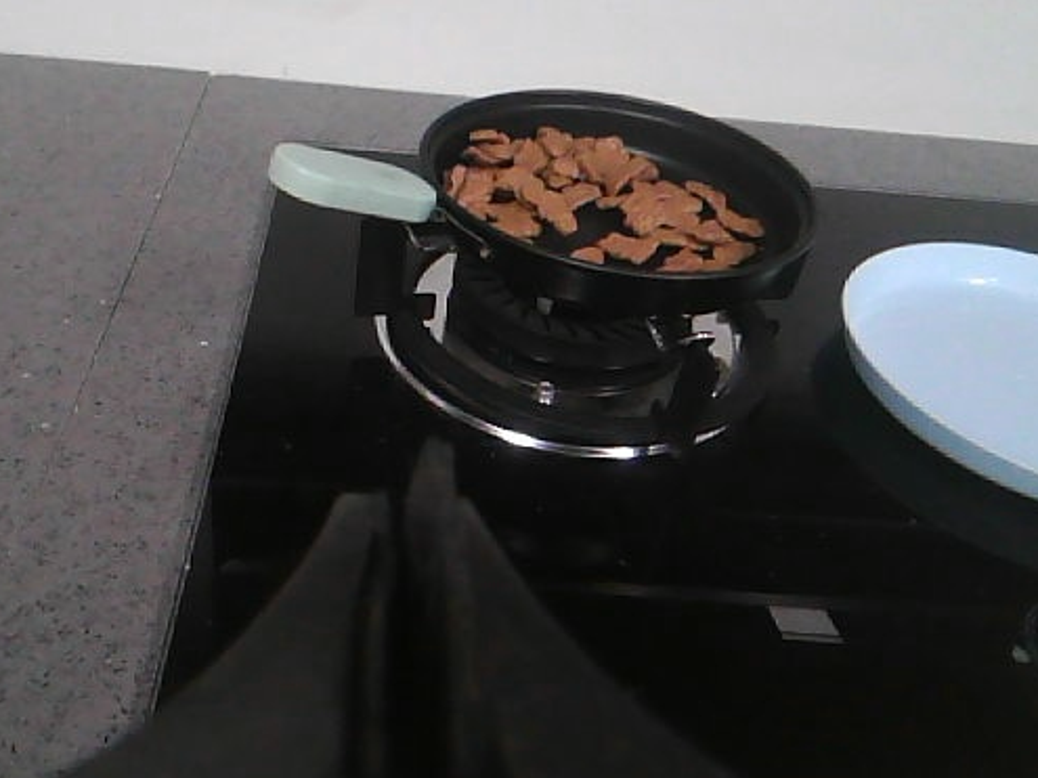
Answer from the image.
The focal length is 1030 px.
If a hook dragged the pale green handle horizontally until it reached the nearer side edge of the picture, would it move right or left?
left
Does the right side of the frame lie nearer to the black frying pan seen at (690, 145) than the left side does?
yes
